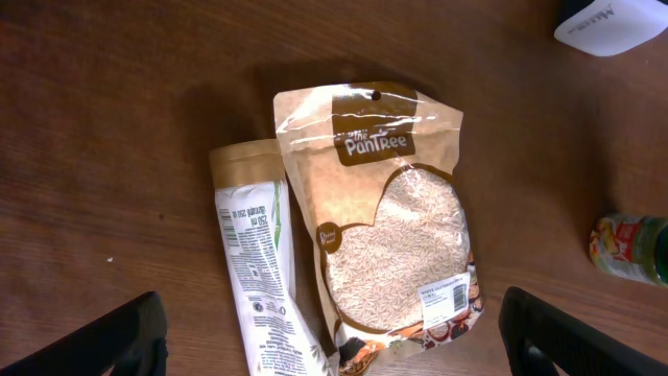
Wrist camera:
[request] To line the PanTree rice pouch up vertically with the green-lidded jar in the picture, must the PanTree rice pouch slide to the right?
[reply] yes
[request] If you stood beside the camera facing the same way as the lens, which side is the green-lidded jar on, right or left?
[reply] right
